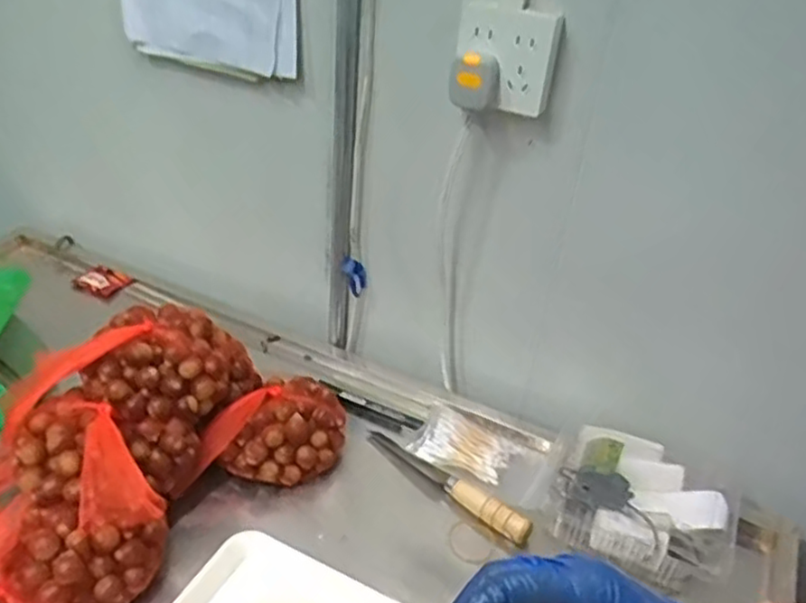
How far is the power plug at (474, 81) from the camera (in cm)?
63.0
